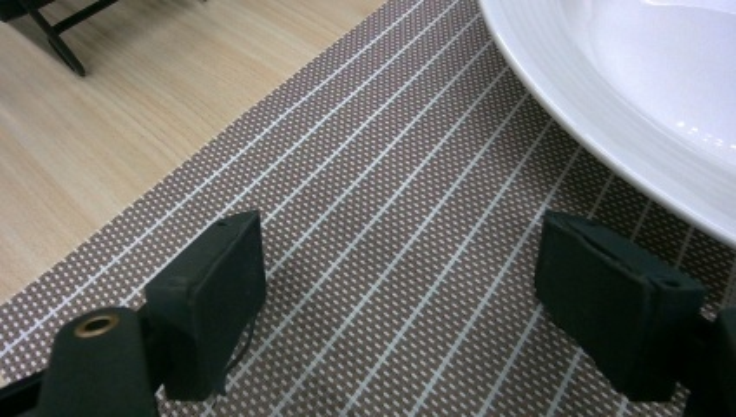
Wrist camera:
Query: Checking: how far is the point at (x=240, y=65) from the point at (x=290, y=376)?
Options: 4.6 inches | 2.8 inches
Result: 4.6 inches
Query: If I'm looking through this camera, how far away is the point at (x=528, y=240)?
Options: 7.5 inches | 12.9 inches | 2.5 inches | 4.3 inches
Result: 4.3 inches
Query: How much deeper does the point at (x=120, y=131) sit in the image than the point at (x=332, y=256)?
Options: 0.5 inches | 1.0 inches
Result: 1.0 inches
